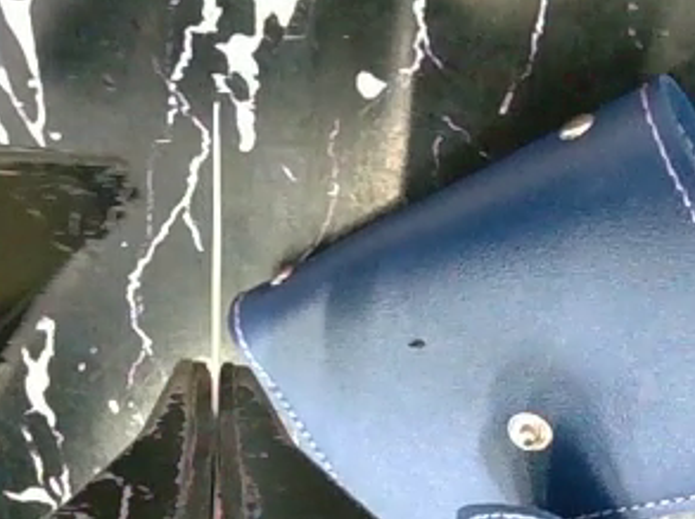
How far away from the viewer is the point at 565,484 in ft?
0.652

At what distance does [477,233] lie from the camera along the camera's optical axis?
18.5 cm

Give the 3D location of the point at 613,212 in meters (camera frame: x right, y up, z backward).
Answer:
(0.046, 0.008, -0.170)

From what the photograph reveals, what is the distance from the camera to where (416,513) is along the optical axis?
22.0 cm

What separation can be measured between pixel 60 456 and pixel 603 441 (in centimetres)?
17.9

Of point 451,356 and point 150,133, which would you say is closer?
point 451,356

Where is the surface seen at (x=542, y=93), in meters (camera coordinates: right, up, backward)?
(0.036, 0.031, -0.180)

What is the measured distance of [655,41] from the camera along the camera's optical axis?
168 millimetres

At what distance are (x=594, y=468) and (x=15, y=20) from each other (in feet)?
0.565

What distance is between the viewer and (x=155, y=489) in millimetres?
93

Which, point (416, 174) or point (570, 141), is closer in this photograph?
point (570, 141)

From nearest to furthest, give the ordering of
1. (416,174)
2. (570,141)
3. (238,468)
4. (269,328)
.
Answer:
(238,468), (570,141), (416,174), (269,328)

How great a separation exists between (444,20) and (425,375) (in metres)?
0.074

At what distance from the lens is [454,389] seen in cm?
20.2

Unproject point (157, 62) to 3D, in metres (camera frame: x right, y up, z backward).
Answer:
(-0.045, 0.046, -0.215)

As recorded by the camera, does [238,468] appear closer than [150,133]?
Yes

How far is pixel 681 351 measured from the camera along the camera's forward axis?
17.5 cm

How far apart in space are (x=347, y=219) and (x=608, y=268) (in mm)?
59

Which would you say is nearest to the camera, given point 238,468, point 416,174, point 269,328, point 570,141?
point 238,468

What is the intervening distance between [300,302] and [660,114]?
8.9 centimetres

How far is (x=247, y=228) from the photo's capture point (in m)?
0.223

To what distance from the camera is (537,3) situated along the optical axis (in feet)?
0.571

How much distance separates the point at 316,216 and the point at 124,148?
55 mm
